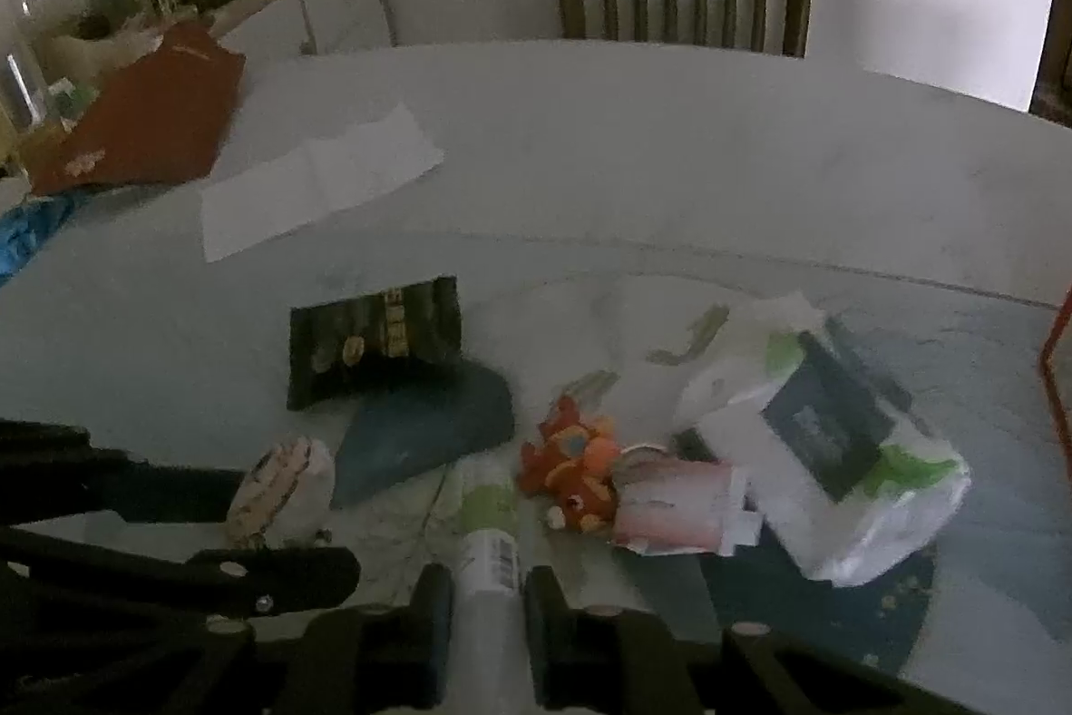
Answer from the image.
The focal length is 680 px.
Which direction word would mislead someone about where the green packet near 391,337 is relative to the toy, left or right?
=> right
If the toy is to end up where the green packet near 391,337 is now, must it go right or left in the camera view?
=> left
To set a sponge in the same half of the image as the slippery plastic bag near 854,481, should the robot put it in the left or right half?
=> right
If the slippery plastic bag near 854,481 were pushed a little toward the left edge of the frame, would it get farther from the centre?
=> no
